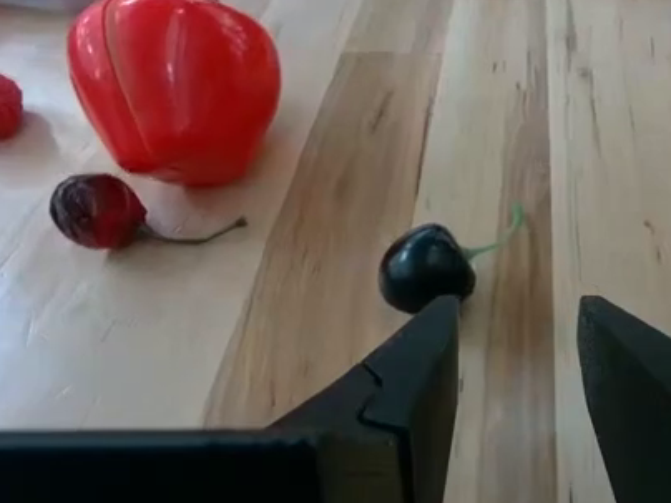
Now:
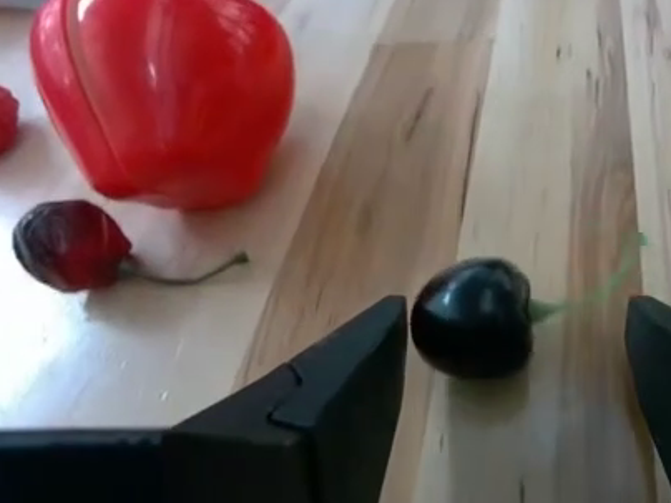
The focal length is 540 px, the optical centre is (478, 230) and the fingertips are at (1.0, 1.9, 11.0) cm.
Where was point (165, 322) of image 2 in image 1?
[177, 273]
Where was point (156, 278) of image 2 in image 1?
[168, 238]
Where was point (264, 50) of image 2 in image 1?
[257, 56]
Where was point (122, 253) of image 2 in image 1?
[140, 217]
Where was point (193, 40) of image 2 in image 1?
[202, 47]
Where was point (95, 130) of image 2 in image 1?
[123, 116]
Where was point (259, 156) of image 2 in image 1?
[254, 141]
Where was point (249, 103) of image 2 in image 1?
[245, 98]
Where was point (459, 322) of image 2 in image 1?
[414, 275]
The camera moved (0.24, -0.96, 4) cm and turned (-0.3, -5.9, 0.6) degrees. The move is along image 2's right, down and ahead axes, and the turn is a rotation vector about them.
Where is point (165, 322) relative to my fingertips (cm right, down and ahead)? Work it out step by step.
Same point in image 1: (177, 273)
Lens distortion: small
Without the rotation = (177, 273) rotated by (0.3, 5.9, -0.6) degrees = (247, 271)
Parallax in x = 247 - 165 = 82 px
Pixels from centre = 247 - 478 = -231 px
Depth = (focal length · move right - pixels from centre · move ahead) / parallax = (540 · 0.24 - (-231) · 4) / 82 = (129.6 - (-924)) / 82 = 1053.6 / 82 = 12.8 cm
Right of the camera = (x - centre x) · depth / focal length = (165 - 478) · 12.8 / 540 = -7.4 cm
Down from the camera = (y - centre y) · depth / focal length = (322 - 230) · 12.8 / 540 = 2.2 cm
Offset = (right, down, depth) - fingertips = (-7.4, 2.2, 12.8) - (1.0, 1.9, 11.0) = (-8.4, 0.3, 1.8) cm
Between the fingers? no
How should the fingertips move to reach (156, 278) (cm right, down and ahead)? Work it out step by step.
Same point in image 1: (168, 238)
Lens distortion: small
Without the rotation = (168, 238) rotated by (0.3, 5.9, -0.6) degrees = (238, 238)
Parallax in x = 238 - 156 = 82 px
Pixels from centre = 238 - 478 = -240 px
Depth = (focal length · move right - pixels from centre · move ahead) / parallax = (540 · 0.24 - (-240) · 4) / 82 = (129.6 - (-960)) / 82 = 1089.6 / 82 = 13.3 cm
Right of the camera = (x - centre x) · depth / focal length = (156 - 478) · 13.3 / 540 = -7.9 cm
Down from the camera = (y - centre y) · depth / focal length = (278 - 230) · 13.3 / 540 = 1.2 cm
Offset = (right, down, depth) - fingertips = (-7.9, 1.2, 13.3) - (1.0, 1.9, 11.0) = (-8.9, -0.7, 2.3) cm
Between the fingers? no
